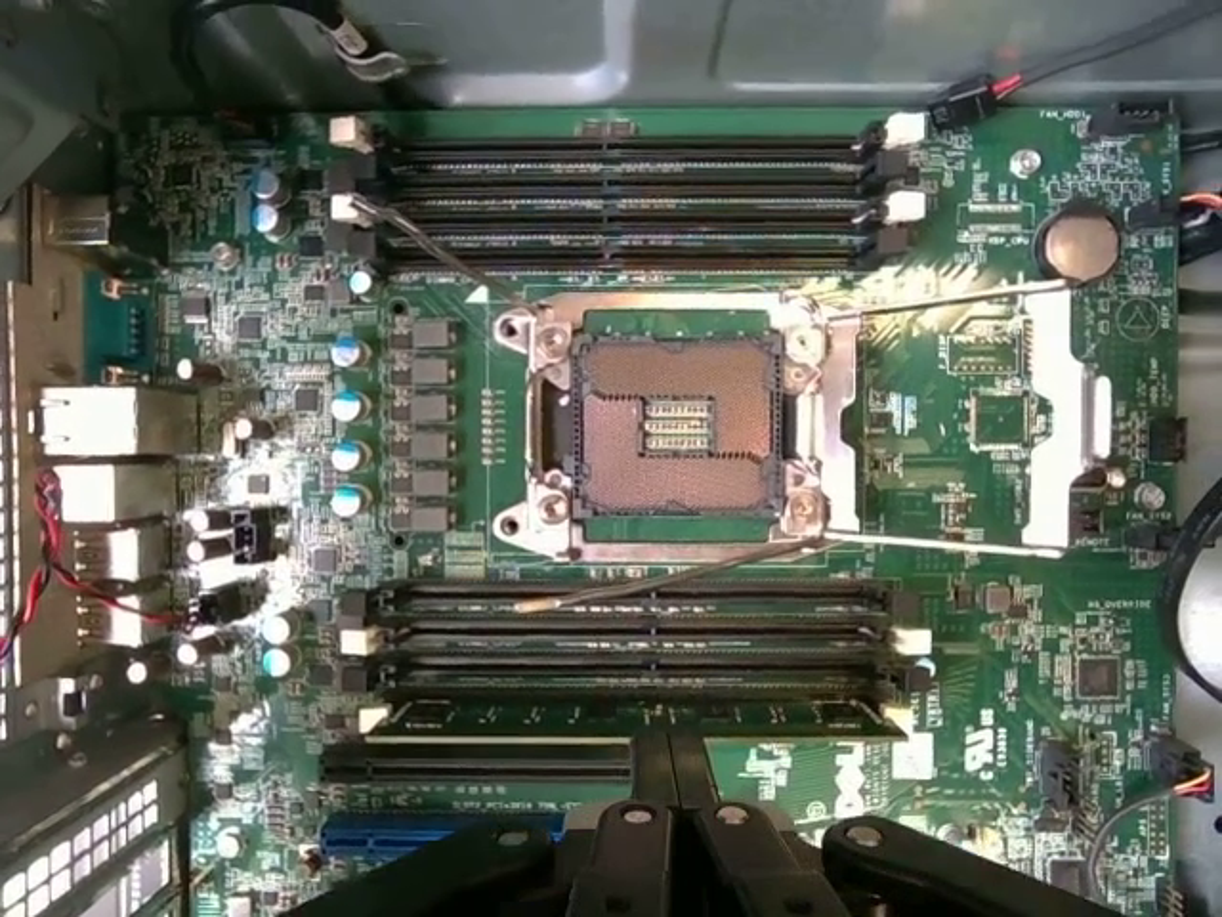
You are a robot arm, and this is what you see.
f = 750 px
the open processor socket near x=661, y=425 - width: 8.5 cm
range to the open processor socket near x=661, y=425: 21.3 cm
